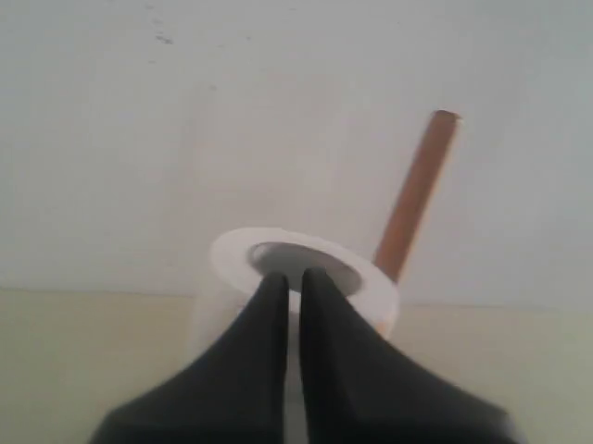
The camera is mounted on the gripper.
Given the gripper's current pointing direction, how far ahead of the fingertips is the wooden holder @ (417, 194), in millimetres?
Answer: about 226 millimetres
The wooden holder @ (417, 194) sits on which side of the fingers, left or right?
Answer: right
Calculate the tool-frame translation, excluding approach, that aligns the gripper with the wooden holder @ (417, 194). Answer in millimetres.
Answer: right: 92 millimetres and down: 45 millimetres
